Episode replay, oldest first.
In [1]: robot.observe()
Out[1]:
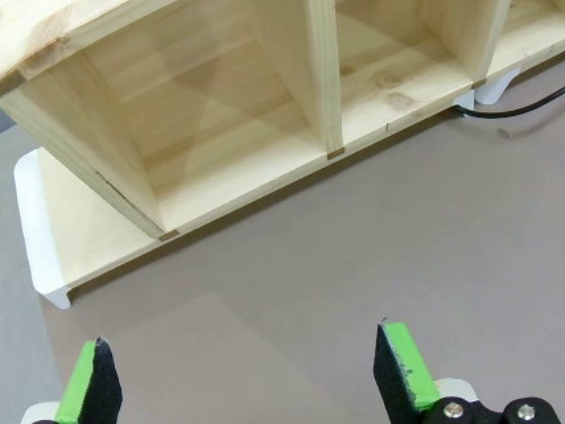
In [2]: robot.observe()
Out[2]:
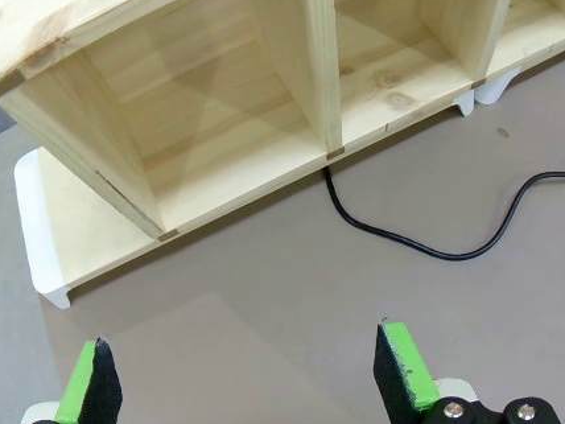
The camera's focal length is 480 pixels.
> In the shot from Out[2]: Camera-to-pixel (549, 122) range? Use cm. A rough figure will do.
It's roughly 53 cm from the lens.
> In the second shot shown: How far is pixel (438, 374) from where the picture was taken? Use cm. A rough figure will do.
It's roughly 45 cm from the lens.
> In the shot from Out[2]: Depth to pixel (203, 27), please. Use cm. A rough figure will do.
Pixel (203, 27) sits about 49 cm away.
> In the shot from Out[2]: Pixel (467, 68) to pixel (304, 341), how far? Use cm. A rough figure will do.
Close to 35 cm.
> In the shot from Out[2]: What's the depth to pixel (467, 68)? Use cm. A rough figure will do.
It's 49 cm away.
